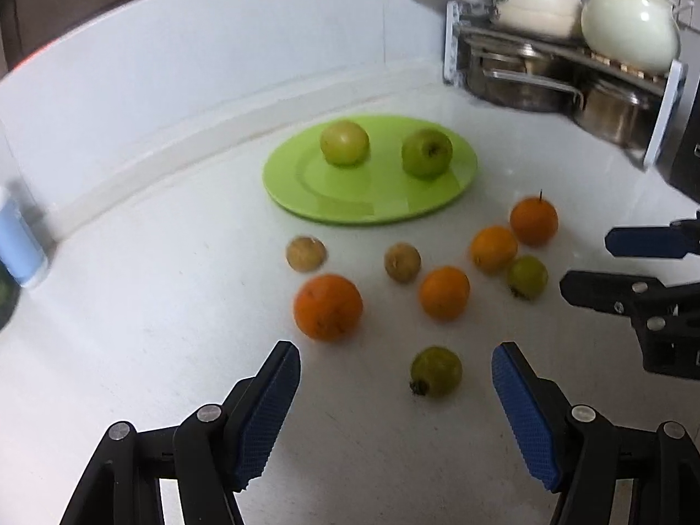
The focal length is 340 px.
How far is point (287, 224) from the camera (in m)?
0.294
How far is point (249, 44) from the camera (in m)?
0.360
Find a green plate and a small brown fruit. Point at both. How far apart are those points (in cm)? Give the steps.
Green plate: at (373, 191), depth: about 31.7 cm
Small brown fruit: at (401, 259), depth: about 23.0 cm
Difference across the image: about 6.8 cm
Depth difference = 31.7 - 23.0 = 8.7 cm
Distance = sqrt(difference across the image^2 + depth difference^2) = sqrt(6.8^2 + 8.7^2) = 11.0 cm
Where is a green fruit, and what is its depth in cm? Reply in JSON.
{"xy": [434, 371], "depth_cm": 17.0}
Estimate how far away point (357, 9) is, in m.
0.419
